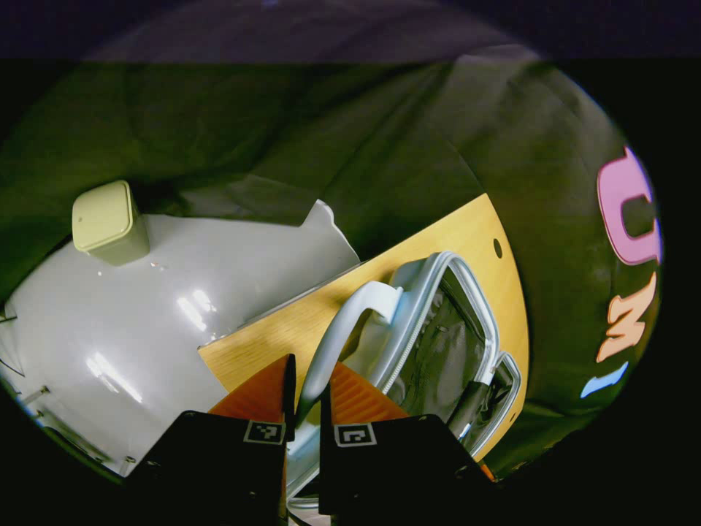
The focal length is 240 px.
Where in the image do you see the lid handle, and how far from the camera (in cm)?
(342, 332), 12.1 cm

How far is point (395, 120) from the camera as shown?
593 millimetres

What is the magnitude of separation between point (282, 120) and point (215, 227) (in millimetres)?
553

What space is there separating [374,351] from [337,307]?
6.6 centimetres

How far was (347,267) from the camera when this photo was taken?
1.130 m

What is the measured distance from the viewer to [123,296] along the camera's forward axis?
1.755ft

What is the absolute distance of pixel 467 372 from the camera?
0.799ft

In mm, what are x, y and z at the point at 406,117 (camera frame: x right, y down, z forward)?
(192, -497, 573)

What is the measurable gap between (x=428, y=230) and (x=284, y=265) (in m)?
0.730

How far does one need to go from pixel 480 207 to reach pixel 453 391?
0.479m

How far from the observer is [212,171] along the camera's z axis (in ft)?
1.809

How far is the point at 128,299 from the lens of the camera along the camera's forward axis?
54.4 cm

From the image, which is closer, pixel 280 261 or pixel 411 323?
pixel 411 323

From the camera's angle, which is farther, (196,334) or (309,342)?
(196,334)

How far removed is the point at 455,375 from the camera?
0.234 meters

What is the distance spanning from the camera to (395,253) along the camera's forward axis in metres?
0.276

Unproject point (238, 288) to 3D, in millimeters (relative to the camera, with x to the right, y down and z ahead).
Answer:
(-425, 113, 812)

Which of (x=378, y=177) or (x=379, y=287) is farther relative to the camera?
(x=378, y=177)
